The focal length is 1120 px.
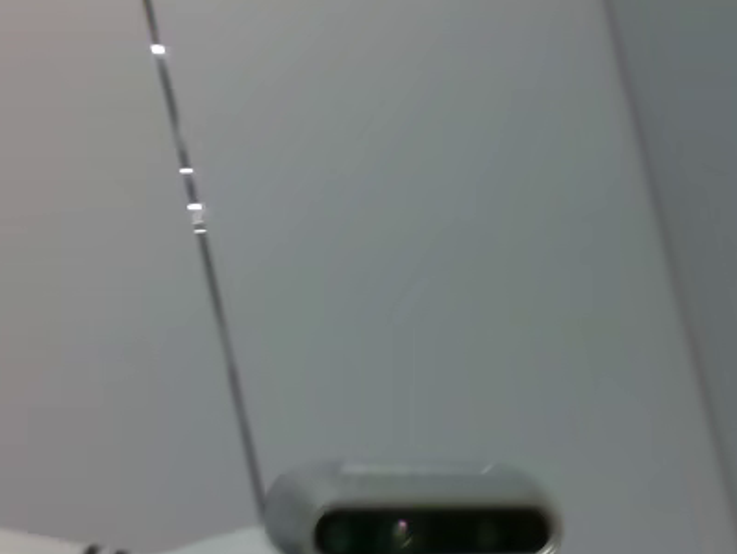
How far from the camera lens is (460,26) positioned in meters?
0.907

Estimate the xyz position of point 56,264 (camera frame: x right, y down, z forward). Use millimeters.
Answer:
(-222, -9, 828)

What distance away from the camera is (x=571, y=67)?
0.921 m

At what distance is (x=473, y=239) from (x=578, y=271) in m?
0.093

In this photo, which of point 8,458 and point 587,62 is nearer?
point 8,458

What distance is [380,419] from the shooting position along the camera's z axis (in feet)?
2.850

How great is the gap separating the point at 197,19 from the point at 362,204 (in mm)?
186

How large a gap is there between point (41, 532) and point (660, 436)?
0.482m

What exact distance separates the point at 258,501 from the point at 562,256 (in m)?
0.309

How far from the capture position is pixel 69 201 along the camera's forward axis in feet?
2.733

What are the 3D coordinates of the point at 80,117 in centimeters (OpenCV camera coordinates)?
(-20.8, -11.5, 83.9)

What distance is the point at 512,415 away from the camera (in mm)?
888

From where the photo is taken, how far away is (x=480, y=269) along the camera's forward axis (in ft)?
2.931

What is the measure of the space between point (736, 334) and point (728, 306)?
0.023m

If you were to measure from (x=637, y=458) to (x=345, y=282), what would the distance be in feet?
0.922

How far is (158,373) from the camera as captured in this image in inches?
32.87

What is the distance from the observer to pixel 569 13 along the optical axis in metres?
0.925

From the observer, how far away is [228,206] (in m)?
0.861

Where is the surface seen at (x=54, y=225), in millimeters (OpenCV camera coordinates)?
(-224, -37, 830)
